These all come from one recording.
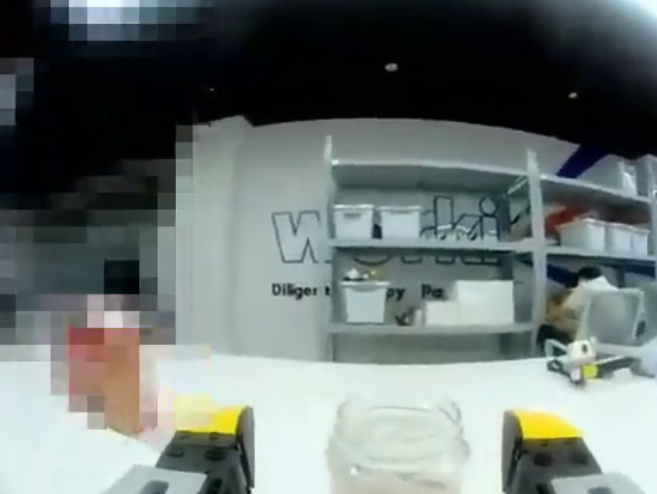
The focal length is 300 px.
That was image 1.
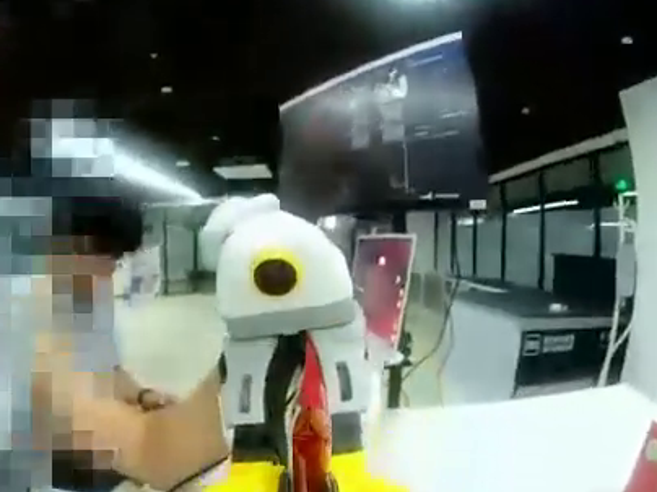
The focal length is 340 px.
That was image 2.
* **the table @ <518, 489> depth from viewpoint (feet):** 1.2
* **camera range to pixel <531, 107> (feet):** 8.5
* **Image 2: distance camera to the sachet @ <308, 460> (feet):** 0.3
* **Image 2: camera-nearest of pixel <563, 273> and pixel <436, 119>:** pixel <436, 119>
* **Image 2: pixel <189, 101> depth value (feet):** 9.4
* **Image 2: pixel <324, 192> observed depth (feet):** 2.7
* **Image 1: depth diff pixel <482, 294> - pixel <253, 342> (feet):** -2.6
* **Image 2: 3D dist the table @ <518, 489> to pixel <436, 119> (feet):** 2.1
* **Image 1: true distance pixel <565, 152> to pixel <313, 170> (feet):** 8.7
